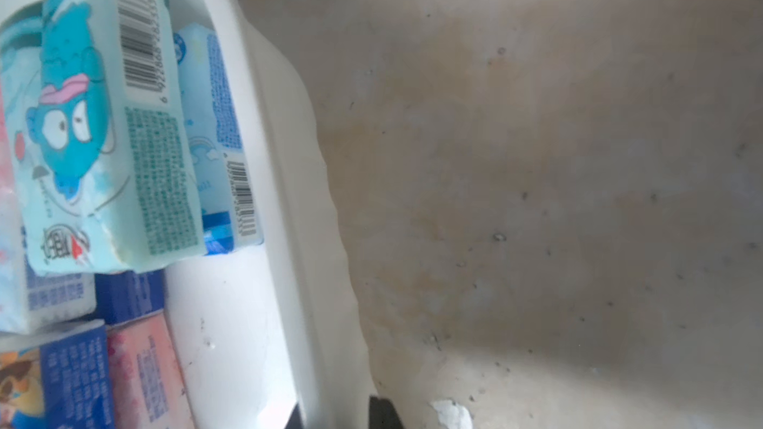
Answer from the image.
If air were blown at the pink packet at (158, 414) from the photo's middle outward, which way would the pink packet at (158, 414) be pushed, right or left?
left
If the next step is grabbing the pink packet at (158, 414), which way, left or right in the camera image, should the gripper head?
left
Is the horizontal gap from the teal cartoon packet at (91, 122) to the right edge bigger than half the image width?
yes
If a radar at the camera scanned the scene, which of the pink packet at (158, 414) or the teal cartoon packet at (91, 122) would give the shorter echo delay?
the teal cartoon packet
